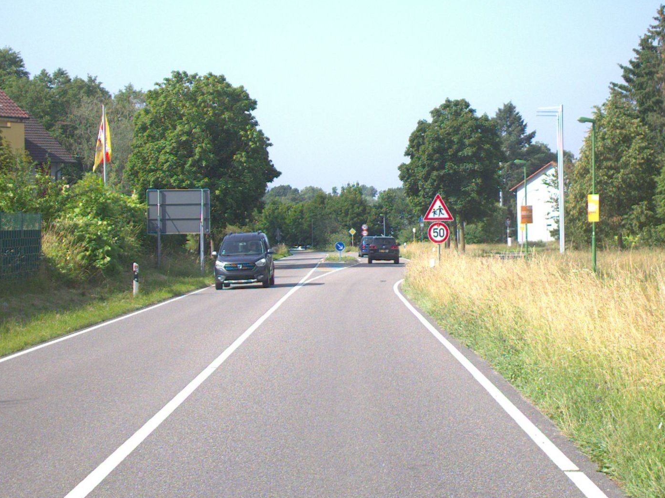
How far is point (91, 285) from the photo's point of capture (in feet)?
144

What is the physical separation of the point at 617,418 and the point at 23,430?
189 inches

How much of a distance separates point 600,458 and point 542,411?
330 cm

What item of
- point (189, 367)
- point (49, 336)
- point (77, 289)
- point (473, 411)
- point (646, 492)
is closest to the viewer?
point (646, 492)

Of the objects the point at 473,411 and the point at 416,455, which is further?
the point at 473,411

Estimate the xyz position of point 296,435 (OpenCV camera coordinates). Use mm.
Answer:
(-285, 1451, 12881)

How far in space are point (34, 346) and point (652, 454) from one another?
1524 centimetres

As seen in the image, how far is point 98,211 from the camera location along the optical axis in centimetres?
5295

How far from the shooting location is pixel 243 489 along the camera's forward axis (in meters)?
10.0

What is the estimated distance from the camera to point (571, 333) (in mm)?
15317

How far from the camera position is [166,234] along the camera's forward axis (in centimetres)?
6851

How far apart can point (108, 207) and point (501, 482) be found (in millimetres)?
44460

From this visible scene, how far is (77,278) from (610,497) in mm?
33966

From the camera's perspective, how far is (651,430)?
426 inches

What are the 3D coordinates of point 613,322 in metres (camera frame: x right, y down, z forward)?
(2.88, 0.75, 16.81)

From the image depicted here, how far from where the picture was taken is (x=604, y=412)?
13003mm

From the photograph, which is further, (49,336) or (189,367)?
(49,336)

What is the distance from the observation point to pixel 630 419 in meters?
12.6

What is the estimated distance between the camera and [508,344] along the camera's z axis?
21.2 m

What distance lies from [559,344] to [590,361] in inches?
115

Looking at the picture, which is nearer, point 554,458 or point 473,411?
point 554,458

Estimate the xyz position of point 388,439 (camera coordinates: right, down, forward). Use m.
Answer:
(0.43, 1.45, 12.55)

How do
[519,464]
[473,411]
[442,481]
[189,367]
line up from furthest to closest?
[189,367] > [473,411] > [519,464] > [442,481]
